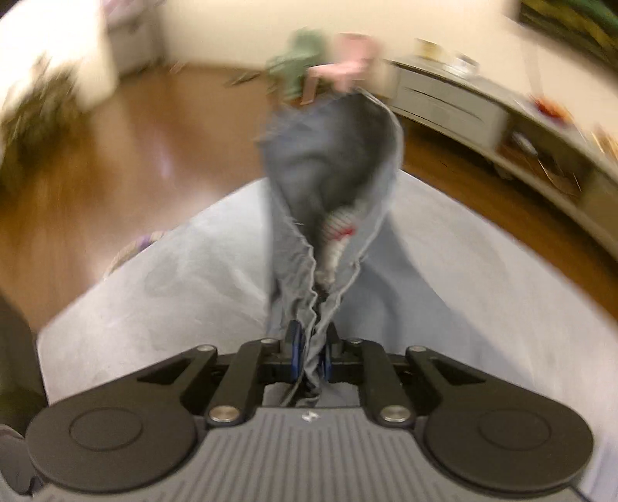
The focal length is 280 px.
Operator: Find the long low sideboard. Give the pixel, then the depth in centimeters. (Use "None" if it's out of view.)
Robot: x=444, y=104, 118.0cm
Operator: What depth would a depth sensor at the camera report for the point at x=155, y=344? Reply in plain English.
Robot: About 30.5cm from the camera.
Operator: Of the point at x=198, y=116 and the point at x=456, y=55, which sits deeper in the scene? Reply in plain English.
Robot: That would be the point at x=198, y=116.
